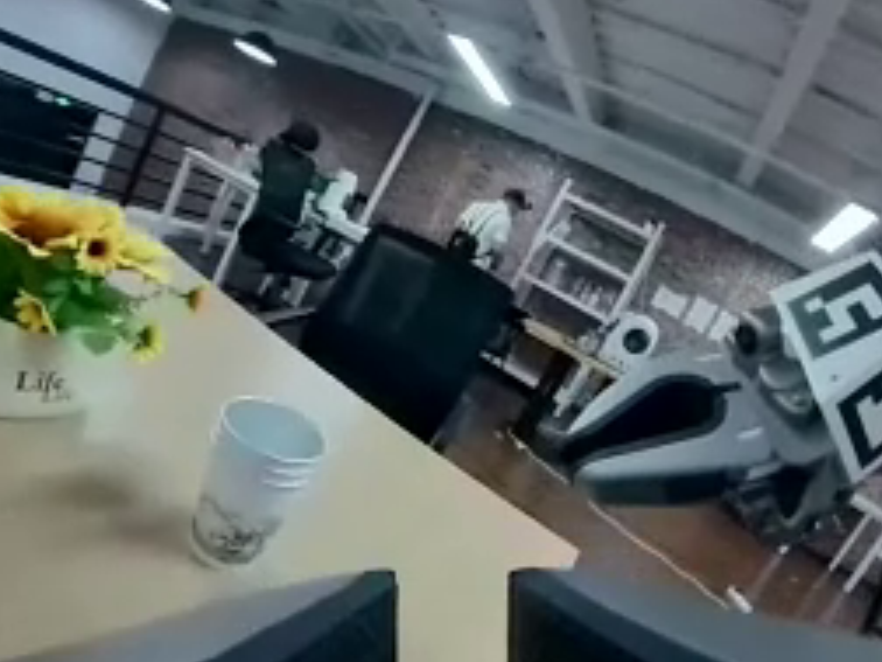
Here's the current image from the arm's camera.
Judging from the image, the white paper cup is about 11.5 centimetres long.
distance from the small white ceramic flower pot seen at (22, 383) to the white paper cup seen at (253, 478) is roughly 20.0 centimetres
